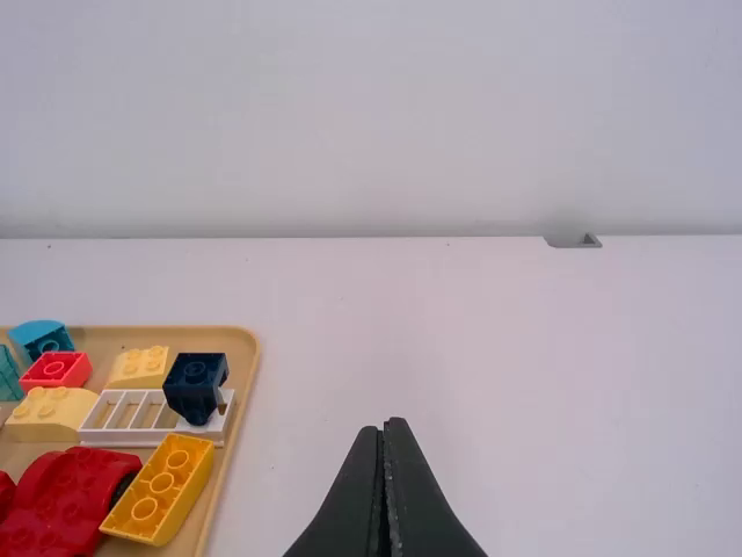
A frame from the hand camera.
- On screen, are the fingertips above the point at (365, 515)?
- Yes.
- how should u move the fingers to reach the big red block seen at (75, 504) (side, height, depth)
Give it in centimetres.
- Left: 16.9 centimetres, down: 14.5 centimetres, forward: 9.8 centimetres.
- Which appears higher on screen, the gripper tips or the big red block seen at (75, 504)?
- The gripper tips.
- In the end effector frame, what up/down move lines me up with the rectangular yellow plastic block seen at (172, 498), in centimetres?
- Down: 14.8 centimetres.
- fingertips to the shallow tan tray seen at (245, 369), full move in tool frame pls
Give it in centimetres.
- Left: 11.1 centimetres, down: 15.2 centimetres, forward: 22.9 centimetres.
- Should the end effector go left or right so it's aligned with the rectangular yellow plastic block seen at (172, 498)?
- Left.
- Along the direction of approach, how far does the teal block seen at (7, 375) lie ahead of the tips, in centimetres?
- ~19.9 centimetres.
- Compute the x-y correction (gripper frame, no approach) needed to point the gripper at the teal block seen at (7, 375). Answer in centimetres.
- Left: 27.8 centimetres, down: 13.6 centimetres.
